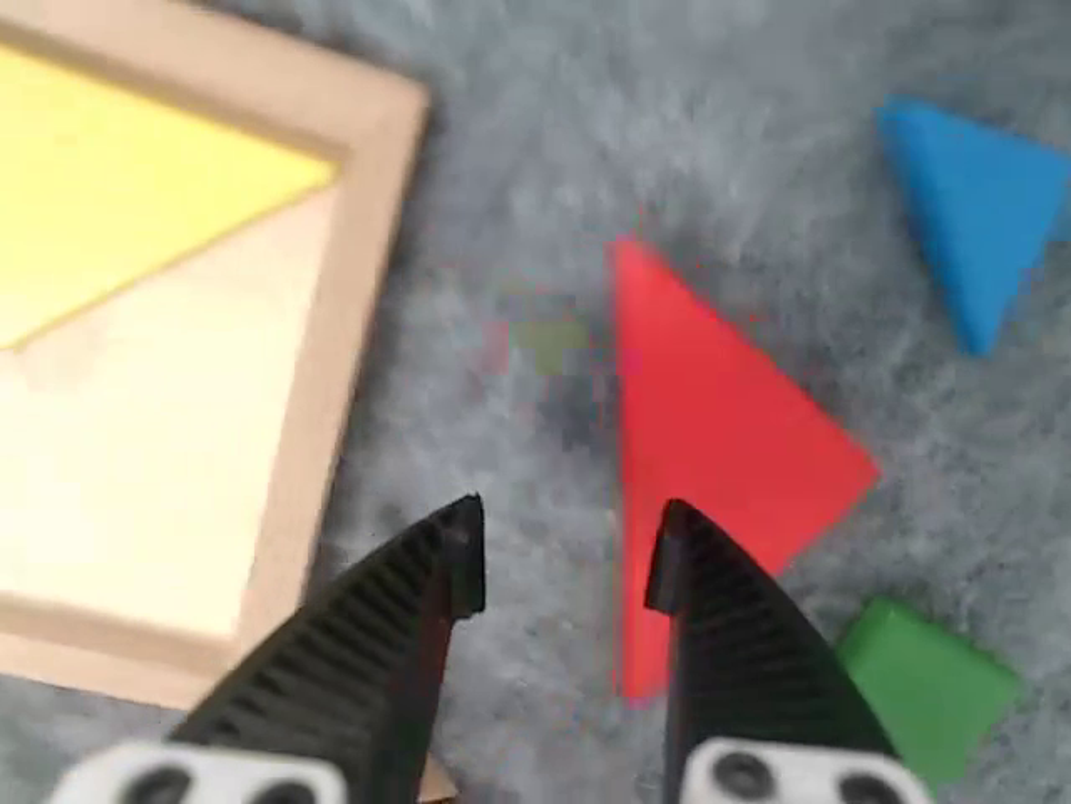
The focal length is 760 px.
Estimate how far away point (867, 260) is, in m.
0.14
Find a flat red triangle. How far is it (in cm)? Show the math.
Position in the image: (720, 436)
Endpoints: (623, 469), (874, 462)
Apparent size = sqrt((874 - 623)**2 + (469 - 462)**2) = 251 px
Actual size ~ 4.7 cm
Distance from the camera = focal length * actual size / apparent size = 760 * 4.7 / 251 = 14.2 cm
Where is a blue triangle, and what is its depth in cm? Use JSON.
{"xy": [971, 201], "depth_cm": 12.5}
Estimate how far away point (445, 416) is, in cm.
14.1
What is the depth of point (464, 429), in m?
0.14
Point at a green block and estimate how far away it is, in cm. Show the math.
Position in the image: (921, 687)
Endpoints: (842, 639), (981, 738)
Apparent size = sqrt((981 - 842)**2 + (738 - 639)**2) = 171 px
Actual size ~ 3.6 cm
Distance from the camera = focal length * actual size / apparent size = 760 * 3.6 / 171 = 16.0 cm
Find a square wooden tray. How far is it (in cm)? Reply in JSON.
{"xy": [360, 302], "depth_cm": 12.6}
